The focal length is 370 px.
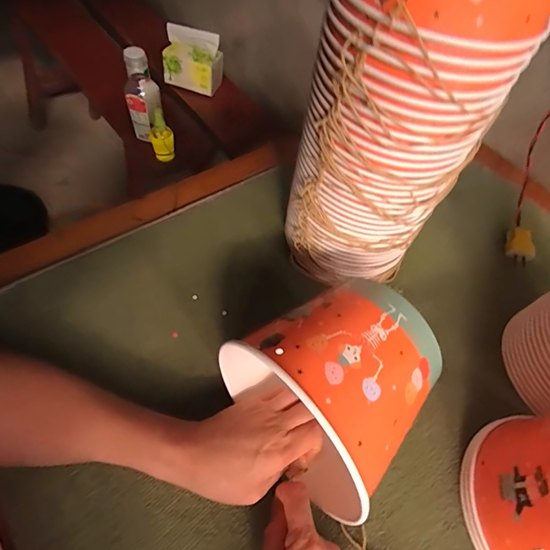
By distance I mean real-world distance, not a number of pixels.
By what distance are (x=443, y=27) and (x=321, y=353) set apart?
22.8cm

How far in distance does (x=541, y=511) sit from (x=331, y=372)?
19.3 cm

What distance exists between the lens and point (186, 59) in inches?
35.45

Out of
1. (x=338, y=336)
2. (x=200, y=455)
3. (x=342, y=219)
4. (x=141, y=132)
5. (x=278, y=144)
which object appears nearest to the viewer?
(x=338, y=336)

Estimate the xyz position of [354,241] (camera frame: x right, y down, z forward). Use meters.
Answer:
(0.088, -0.038, 0.394)

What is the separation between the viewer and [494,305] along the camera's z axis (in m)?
0.486

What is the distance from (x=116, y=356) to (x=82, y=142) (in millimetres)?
1307

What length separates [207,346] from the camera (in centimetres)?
42.0

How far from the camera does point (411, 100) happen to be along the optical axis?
25.1 cm

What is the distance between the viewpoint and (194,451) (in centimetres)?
32.1

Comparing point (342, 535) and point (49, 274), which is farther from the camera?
point (49, 274)

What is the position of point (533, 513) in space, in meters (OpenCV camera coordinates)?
(0.198, 0.182, 0.282)

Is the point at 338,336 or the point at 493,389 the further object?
the point at 493,389

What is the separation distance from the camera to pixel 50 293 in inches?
17.08

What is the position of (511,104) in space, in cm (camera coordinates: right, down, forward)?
(40.3, -29.0, 57.9)

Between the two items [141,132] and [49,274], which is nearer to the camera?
[49,274]

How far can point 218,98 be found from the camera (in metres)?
1.028

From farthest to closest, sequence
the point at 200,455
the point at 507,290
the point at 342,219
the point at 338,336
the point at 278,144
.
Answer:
the point at 278,144 → the point at 507,290 → the point at 342,219 → the point at 200,455 → the point at 338,336

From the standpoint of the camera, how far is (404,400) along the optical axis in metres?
0.281

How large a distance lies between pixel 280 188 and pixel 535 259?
393mm

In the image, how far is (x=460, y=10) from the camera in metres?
0.200

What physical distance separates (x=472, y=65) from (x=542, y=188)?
521 mm

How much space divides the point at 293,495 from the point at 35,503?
208mm
